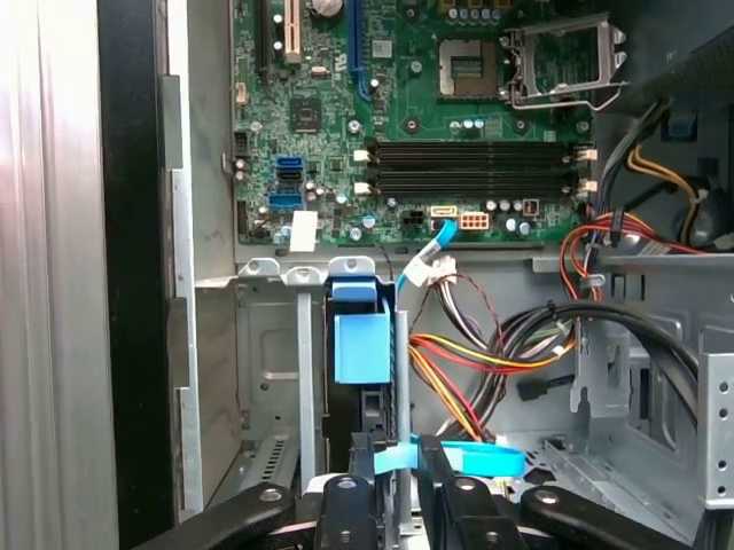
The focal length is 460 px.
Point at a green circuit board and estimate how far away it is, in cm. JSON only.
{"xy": [406, 34], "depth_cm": 30.6}
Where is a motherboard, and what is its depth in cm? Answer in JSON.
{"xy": [381, 123], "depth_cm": 30.6}
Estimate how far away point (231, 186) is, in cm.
30.3
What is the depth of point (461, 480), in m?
0.116
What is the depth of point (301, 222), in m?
0.251
